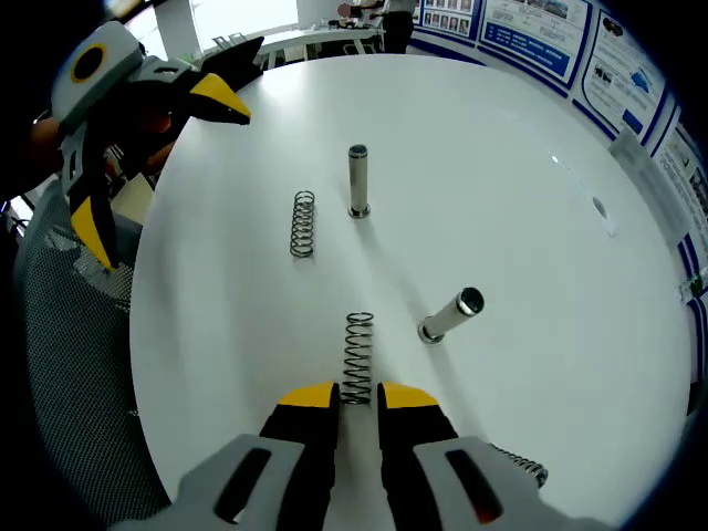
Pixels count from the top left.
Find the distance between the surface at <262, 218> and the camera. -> 17.3 cm
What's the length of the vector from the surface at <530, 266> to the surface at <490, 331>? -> 7.2 cm
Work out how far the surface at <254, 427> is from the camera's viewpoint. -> 10.8 cm
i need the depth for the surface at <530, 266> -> 15.2 cm
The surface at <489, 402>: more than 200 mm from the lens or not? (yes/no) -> no
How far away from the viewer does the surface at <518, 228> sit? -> 16.8 cm
